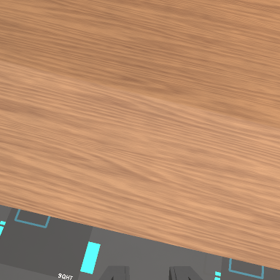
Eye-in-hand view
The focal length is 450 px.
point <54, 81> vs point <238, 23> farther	point <238, 23>
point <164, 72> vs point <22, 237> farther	point <164, 72>
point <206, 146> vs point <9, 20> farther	point <9, 20>
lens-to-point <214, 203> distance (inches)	17.9
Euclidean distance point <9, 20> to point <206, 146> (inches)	12.1
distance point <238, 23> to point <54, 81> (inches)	10.6
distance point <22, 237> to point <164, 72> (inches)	10.4
